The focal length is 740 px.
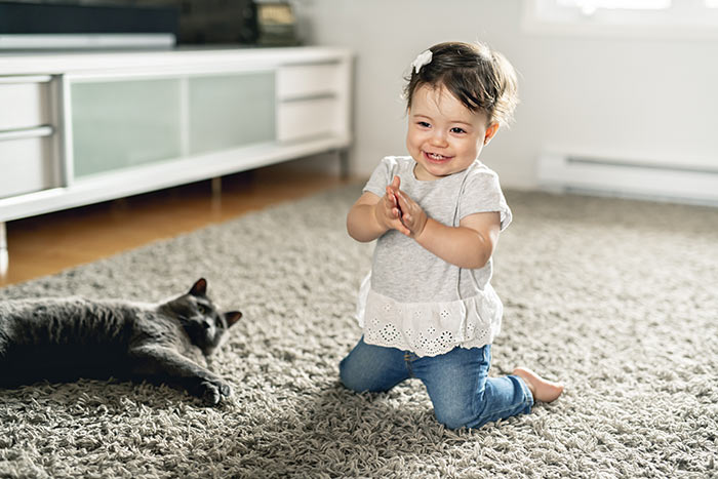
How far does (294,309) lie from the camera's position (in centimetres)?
183

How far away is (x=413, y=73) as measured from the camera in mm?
1238

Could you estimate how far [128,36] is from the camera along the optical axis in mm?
2619

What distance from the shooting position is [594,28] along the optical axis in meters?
3.25

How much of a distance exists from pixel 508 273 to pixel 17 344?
1.37 meters

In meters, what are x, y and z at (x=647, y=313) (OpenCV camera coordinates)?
(0.73, 0.19, 1.89)

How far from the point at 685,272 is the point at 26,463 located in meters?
1.89

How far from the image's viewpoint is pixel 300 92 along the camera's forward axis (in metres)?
3.39

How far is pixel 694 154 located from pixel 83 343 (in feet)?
9.00

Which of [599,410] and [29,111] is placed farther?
[29,111]

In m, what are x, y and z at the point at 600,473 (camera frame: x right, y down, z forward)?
(0.37, 0.35, 1.12)

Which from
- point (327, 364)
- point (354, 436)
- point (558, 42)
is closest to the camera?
point (354, 436)

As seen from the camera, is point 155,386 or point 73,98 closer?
point 155,386

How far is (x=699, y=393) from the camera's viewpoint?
142 centimetres

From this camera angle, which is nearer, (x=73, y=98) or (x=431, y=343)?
(x=431, y=343)

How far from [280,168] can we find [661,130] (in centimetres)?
186

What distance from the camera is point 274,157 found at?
3.24 metres

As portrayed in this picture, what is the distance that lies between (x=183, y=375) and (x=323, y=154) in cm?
266

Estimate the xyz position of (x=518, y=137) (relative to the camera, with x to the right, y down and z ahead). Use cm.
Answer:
(75, -48, 350)

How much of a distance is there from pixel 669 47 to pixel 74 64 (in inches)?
93.4

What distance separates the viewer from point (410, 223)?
3.85 feet

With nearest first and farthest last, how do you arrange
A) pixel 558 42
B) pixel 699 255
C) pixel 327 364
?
pixel 327 364, pixel 699 255, pixel 558 42

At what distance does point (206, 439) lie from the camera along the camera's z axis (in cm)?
119
